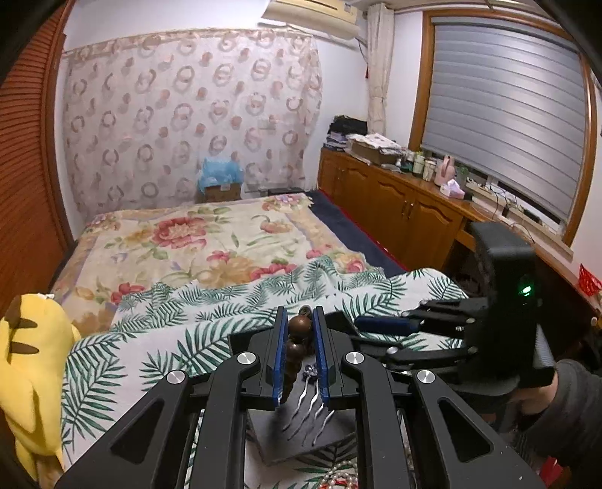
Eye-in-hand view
Query: How far does the point at (482, 360) lie from the point of view of this shot?
Result: around 10.6cm
Query: Distance from camera to the point at (306, 82): does it exceed 390cm? (Y/N)
Result: N
Query: what is distance of the point at (329, 265) to the camera
Result: around 74.2cm
Query: How far back from the lens is the hairpins seen at (312, 403)?
Result: around 20.0cm
Query: Find the difference in distance from the camera, the point at (342, 217) versus the box floor seen at (271, 433).
Result: around 109.1cm
Query: In terms of depth, which comes first from the camera: the point at (249, 99) or the point at (342, 398)?
Result: the point at (342, 398)
Query: For this image, determine the depth of the point at (429, 171).
Result: around 145.7cm
